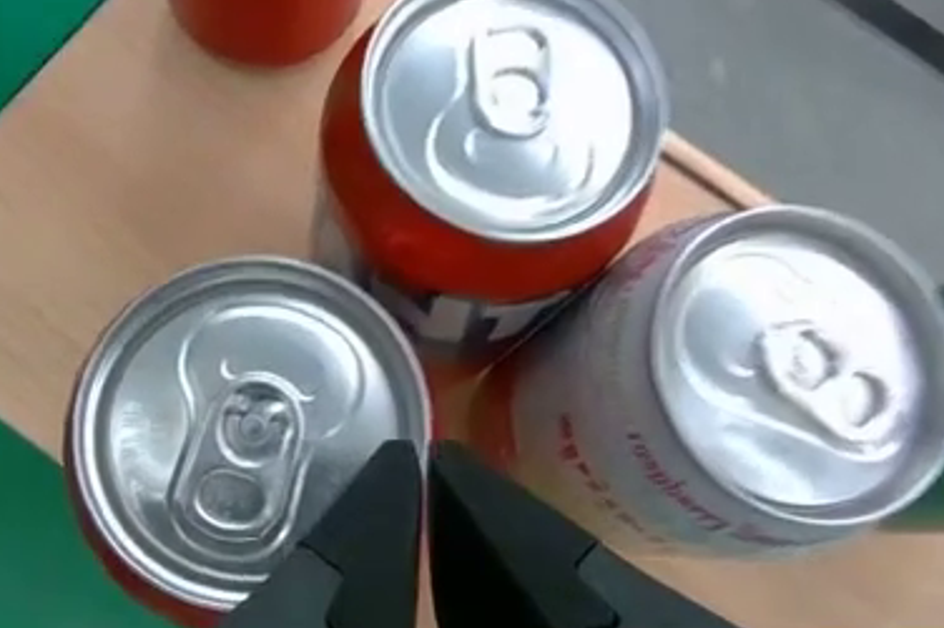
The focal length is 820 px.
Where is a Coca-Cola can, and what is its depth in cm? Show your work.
Position in the image: (729, 410)
Opposite edges: (618, 264), (851, 534)
Apparent size = sqrt((851 - 618)^2 + (534 - 264)^2) = 357 px
True size ≈ 5.8 cm
Distance = focal length * true size / apparent size = 820 * 5.8 / 357 = 13.3 cm
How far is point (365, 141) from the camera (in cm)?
14.0
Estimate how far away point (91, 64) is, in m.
0.267
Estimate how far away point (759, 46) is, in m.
1.321
